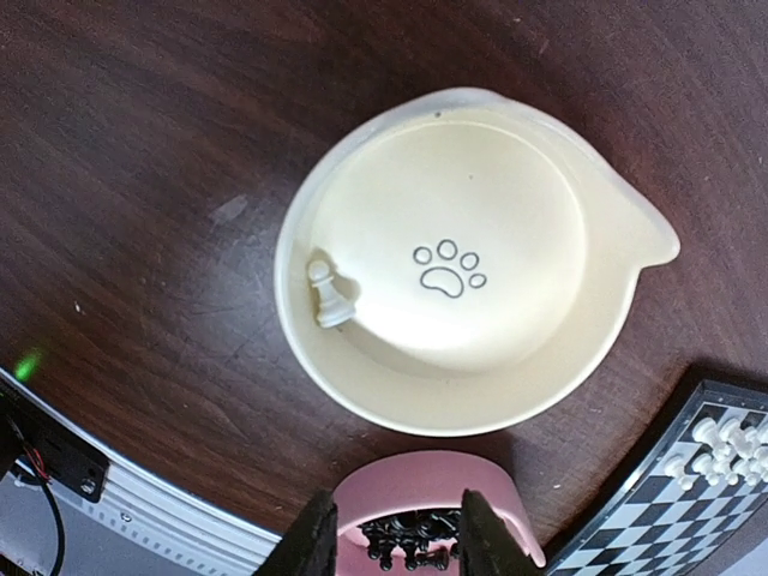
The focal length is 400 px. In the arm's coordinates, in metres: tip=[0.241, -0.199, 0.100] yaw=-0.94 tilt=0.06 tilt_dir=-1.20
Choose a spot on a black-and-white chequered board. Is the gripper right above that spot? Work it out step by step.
Black-and-white chequered board: at (657, 528)
Where the gripper would land: (387, 340)
Offset right in the picture ≈ 0.226 m
Offset up in the picture ≈ -0.198 m
Picture right, in the arm's axes = (cos(yaw), sin(yaw)) = (cos(-0.94), sin(-0.94)) = (0.590, -0.808)
Picture up, in the arm's axes = (-sin(yaw), cos(yaw)) = (0.808, 0.590)
Move = offset right · picture right + offset up · picture up = 0.226 · (0.590, -0.808) + (-0.198) · (0.808, 0.590) = (-0.027, -0.299) m
Target = tip + move = (0.241, -0.199) + (-0.027, -0.299) = (0.214, -0.498) m
Length of the move = √((-0.027)² + (-0.299)²) = 0.300 m
Lined up (within 0.02 m)? 0.300 ≥ 0.02, so no
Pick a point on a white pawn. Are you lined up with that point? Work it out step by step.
White pawn: at (337, 309)
Where the gripper would land: (387, 340)
Offset right in the picture ≈ -0.019 m
Offset up in the picture ≈ 0.021 m
Picture right, in the arm's axes = (cos(yaw), sin(yaw)) = (cos(-0.94), sin(-0.94)) = (0.590, -0.808)
Picture up, in the arm's axes = (-sin(yaw), cos(yaw)) = (0.808, 0.590)
Move = offset right · picture right + offset up · picture up = -0.019 · (0.590, -0.808) + 0.021 · (0.808, 0.590) = (0.006, 0.028) m
Target = tip + move = (0.241, -0.199) + (0.006, 0.028) = (0.247, -0.171) m
Length of the move = √(0.006² + 0.028²) = 0.029 m
Lined up (within 0.02 m)? 0.029 ≥ 0.02, so no
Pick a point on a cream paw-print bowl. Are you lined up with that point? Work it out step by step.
Cream paw-print bowl: at (484, 245)
Where the gripper would land: (387, 340)
Offset right in the picture ≈ 0.037 m
Offset up in the picture ≈ 0.042 m
Picture right, in the arm's axes = (cos(yaw), sin(yaw)) = (cos(-0.94), sin(-0.94)) = (0.590, -0.808)
Picture up, in the arm's axes = (-sin(yaw), cos(yaw)) = (0.808, 0.590)
Move = offset right · picture right + offset up · picture up = 0.037 · (0.590, -0.808) + 0.042 · (0.808, 0.590) = (0.056, -0.005) m
Target = tip + move = (0.241, -0.199) + (0.056, -0.005) = (0.297, -0.204) m
Length of the move = √(0.056² + (-0.005)²) = 0.056 m
Lined up (within 0.02 m)? 0.056 ≥ 0.02, so no
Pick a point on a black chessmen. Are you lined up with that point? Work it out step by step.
Black chessmen: at (409, 531)
Where the gripper would land: (387, 340)
Offset right in the picture ≈ 0.011 m
Offset up in the picture ≈ -0.121 m
Picture right, in the arm's axes = (cos(yaw), sin(yaw)) = (cos(-0.94), sin(-0.94)) = (0.590, -0.808)
Picture up, in the arm's axes = (-sin(yaw), cos(yaw)) = (0.808, 0.590)
Move = offset right · picture right + offset up · picture up = 0.011 · (0.590, -0.808) + (-0.121) · (0.808, 0.590) = (-0.091, -0.080) m
Target = tip + move = (0.241, -0.199) + (-0.091, -0.080) = (0.150, -0.279) m
Length of the move = √((-0.091)² + (-0.080)²) = 0.121 m
Lined up (within 0.02 m)? 0.121 ≥ 0.02, so no
